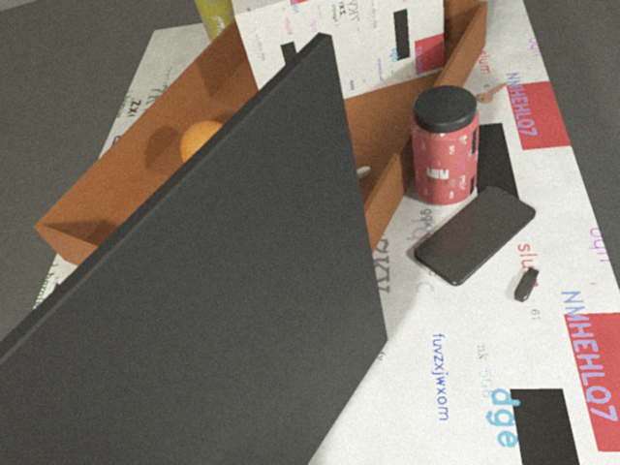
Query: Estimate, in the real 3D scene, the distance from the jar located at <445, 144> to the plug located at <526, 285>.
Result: roughly 17.6 centimeters
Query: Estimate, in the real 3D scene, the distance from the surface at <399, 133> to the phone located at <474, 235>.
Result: roughly 21.5 centimeters
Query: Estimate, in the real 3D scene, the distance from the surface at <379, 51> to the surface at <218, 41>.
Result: roughly 27.9 centimeters
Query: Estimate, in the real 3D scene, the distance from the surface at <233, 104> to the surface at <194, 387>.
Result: roughly 70.6 centimeters
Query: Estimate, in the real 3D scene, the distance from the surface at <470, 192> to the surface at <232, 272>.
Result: roughly 48.7 centimeters
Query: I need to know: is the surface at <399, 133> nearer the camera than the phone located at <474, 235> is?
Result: Nope.
